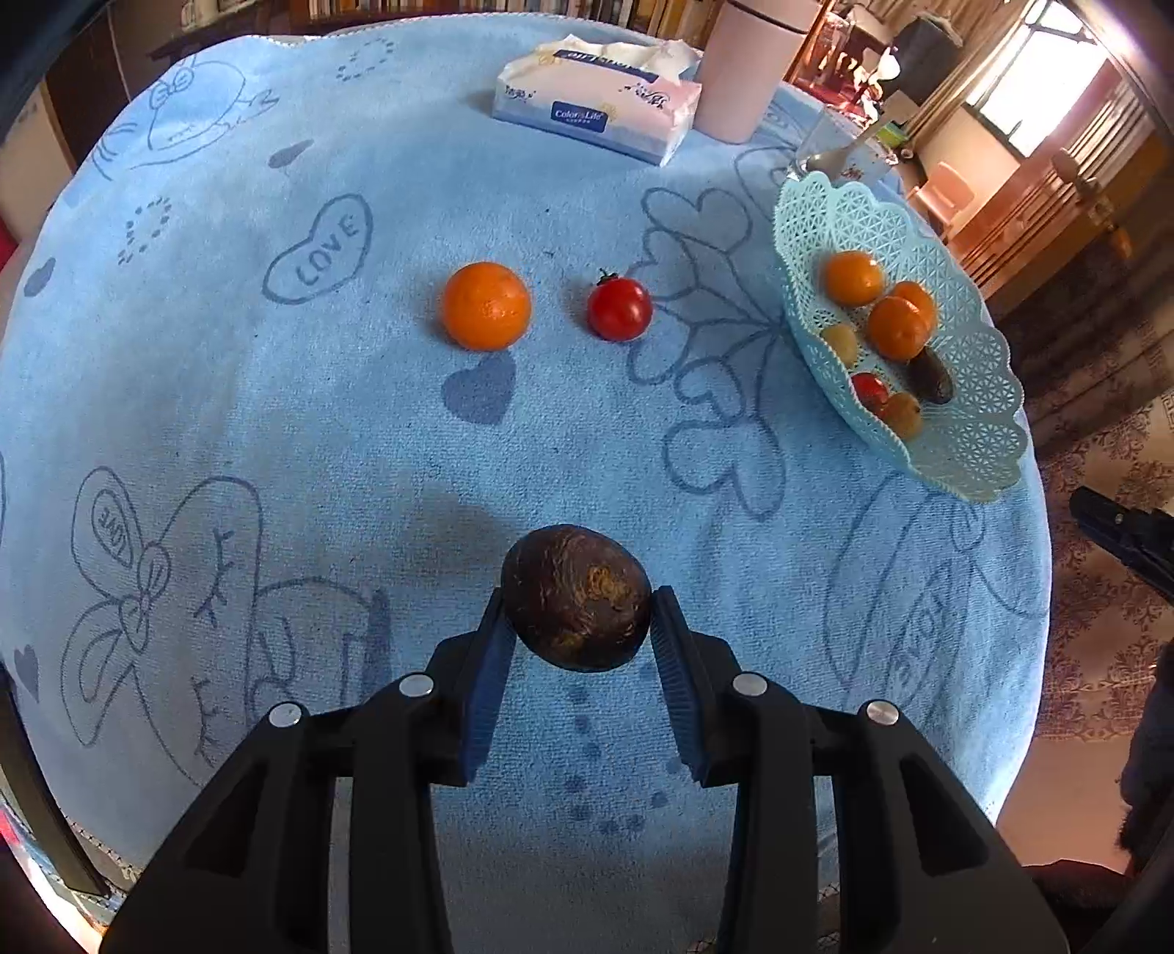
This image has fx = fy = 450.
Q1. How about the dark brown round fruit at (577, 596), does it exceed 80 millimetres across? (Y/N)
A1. N.

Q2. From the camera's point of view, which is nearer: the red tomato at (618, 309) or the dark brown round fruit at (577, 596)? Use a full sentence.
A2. In this photo, of the red tomato at (618, 309) and the dark brown round fruit at (577, 596), the one closer to the camera is the dark brown round fruit.

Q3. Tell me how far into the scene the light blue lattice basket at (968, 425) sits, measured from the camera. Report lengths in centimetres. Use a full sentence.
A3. Along the camera's viewing axis, the light blue lattice basket at (968, 425) is 21 centimetres out.

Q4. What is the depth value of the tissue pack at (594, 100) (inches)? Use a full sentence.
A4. The camera is separated from the tissue pack at (594, 100) by 8 inches.

